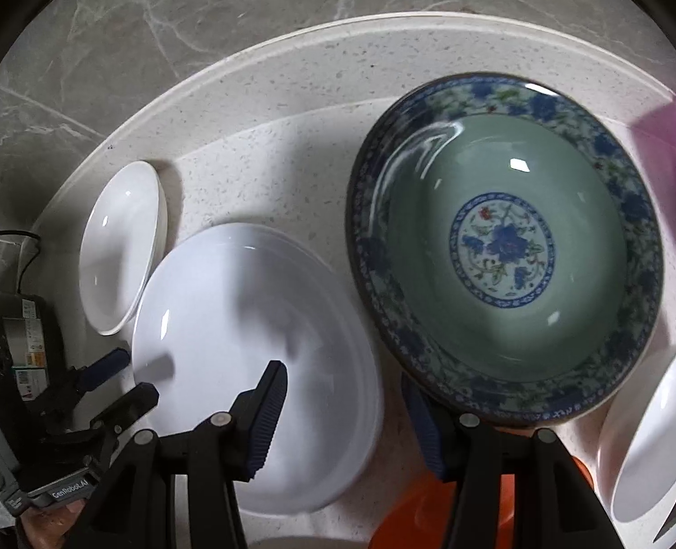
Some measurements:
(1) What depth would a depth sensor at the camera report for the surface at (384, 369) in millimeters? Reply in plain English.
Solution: The camera is 128 millimeters from the surface at (384, 369).
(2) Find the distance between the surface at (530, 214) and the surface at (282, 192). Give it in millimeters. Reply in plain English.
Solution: My estimate is 138 millimeters.
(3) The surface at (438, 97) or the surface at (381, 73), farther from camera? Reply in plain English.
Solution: The surface at (381, 73) is further.
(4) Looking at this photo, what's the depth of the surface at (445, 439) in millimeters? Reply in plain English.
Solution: I'd estimate 62 millimeters.
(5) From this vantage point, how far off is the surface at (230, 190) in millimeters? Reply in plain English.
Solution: 171 millimeters or so.
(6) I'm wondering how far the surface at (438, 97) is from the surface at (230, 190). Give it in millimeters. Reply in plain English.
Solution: Close to 139 millimeters.
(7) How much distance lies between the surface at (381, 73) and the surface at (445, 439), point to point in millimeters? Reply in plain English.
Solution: ~194 millimeters
